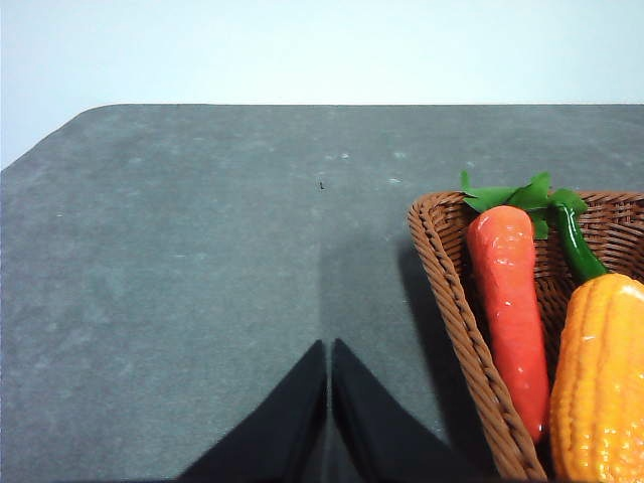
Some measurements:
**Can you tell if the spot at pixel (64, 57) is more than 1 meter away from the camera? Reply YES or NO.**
NO

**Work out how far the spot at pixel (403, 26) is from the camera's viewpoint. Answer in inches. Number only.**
26.2

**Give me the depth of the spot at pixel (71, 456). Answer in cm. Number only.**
22.5

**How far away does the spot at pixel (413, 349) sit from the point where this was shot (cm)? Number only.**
28.8

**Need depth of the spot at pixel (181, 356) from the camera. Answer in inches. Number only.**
11.1

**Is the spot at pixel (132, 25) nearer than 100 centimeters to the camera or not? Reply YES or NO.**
YES

